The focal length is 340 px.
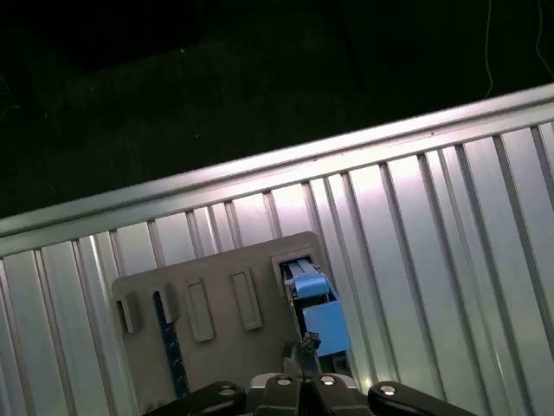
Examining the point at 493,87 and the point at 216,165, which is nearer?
the point at 216,165

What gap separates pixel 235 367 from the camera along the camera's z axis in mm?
327

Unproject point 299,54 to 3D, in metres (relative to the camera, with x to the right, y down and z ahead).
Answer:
(0.077, -0.531, 1.149)

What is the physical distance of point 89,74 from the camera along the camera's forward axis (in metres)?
1.157

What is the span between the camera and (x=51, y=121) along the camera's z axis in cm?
115.5

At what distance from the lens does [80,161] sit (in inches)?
45.14

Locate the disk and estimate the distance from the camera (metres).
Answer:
[328,328], 0.181 metres

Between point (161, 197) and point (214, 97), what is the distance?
2.917ft

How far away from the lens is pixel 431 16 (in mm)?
1164

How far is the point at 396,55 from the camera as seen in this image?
114.8cm

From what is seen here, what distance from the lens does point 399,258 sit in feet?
1.108

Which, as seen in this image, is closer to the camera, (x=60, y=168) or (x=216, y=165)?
(x=216, y=165)

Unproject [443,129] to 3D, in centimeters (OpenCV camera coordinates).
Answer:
(16.9, -8.3, 34.5)

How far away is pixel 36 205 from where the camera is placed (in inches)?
44.96

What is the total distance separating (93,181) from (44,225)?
892mm

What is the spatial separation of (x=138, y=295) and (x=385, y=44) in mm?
1161

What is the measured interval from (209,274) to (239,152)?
2.754 ft

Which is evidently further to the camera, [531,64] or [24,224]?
[531,64]
